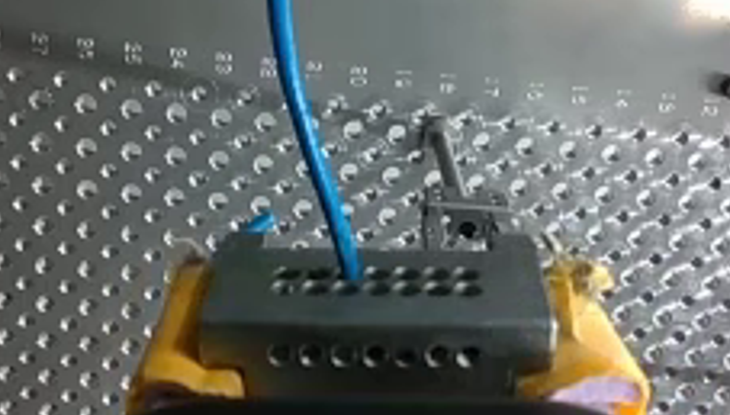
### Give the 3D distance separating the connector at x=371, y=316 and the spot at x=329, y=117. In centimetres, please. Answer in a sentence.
Measured point to point, the connector at x=371, y=316 and the spot at x=329, y=117 are 32.4 cm apart.

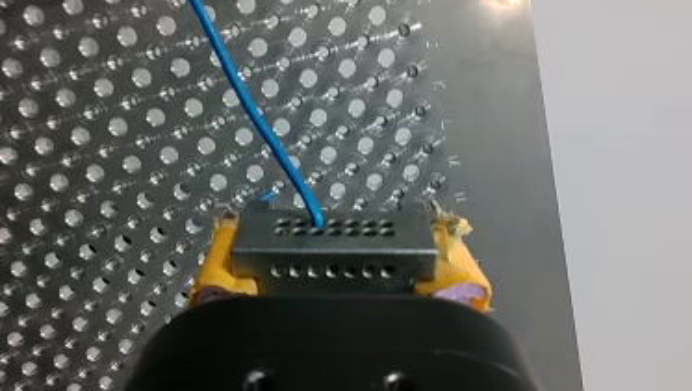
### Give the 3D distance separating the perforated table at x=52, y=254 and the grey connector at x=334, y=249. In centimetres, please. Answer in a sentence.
Measured point to point, the perforated table at x=52, y=254 and the grey connector at x=334, y=249 are 24.6 cm apart.

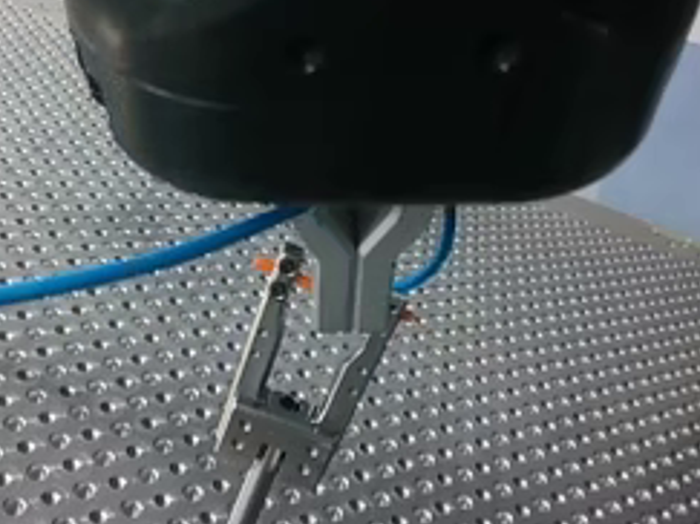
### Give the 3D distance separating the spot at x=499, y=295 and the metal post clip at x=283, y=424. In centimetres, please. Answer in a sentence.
Measured point to point, the spot at x=499, y=295 and the metal post clip at x=283, y=424 are 41.6 cm apart.

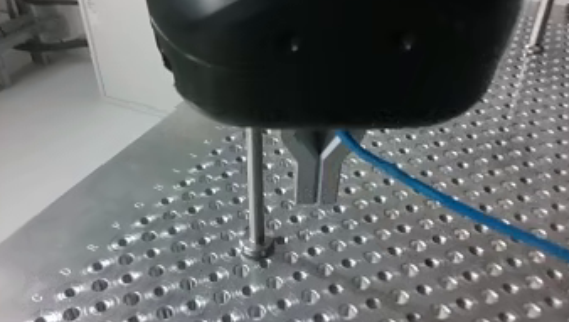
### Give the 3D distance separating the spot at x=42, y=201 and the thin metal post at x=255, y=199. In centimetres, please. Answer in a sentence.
Measured point to point, the spot at x=42, y=201 and the thin metal post at x=255, y=199 are 129.8 cm apart.

